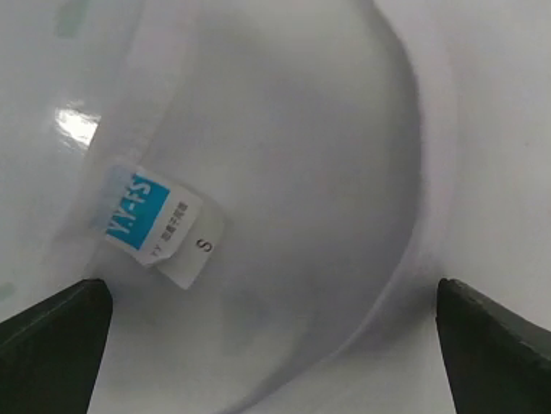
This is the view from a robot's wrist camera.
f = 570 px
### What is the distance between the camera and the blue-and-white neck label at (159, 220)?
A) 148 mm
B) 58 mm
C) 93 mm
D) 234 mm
A

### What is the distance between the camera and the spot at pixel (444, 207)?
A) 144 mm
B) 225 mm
A

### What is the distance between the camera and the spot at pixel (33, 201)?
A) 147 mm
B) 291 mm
A

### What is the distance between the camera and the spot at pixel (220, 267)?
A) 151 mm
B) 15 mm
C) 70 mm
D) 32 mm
A

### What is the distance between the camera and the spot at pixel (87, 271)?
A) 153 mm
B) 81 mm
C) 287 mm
A

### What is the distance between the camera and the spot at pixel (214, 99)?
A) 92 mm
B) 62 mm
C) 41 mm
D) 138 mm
D

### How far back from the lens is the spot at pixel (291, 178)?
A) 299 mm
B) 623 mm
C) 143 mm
C

